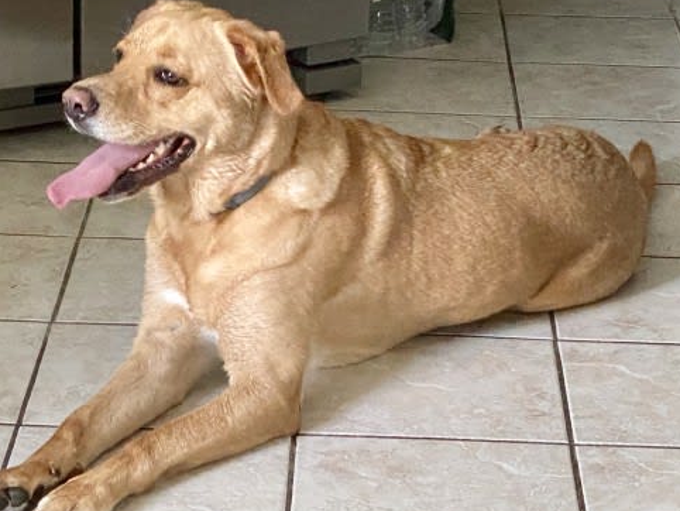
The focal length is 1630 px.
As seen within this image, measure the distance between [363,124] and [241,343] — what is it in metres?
0.49

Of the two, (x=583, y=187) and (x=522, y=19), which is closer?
(x=583, y=187)

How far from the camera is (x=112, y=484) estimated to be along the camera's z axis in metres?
2.30

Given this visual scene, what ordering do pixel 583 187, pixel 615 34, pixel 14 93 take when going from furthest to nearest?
pixel 615 34 → pixel 14 93 → pixel 583 187

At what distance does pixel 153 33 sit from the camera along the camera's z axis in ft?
8.05

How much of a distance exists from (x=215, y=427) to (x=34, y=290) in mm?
715

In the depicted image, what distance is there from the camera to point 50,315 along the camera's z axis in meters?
2.90

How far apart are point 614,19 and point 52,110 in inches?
67.3

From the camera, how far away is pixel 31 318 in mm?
2883

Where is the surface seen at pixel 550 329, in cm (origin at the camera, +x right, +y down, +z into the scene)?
(38, 13, 290)

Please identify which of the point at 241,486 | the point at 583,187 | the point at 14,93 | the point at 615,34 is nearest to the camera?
the point at 241,486

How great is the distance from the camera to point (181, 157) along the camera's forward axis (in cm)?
248

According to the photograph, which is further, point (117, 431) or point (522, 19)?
point (522, 19)

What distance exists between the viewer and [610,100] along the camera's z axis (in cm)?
397

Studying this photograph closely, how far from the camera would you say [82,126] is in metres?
2.41

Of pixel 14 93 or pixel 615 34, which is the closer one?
pixel 14 93

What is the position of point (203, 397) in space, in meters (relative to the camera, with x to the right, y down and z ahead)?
(-0.22, 0.23, 2.66)

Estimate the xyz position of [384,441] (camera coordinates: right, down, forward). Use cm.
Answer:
(7, 29, 253)

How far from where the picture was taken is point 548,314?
296cm

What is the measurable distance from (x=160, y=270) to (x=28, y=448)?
1.21ft

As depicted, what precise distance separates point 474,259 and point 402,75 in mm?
1428

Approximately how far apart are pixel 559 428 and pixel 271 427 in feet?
1.52

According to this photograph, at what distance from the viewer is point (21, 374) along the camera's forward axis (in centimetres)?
269
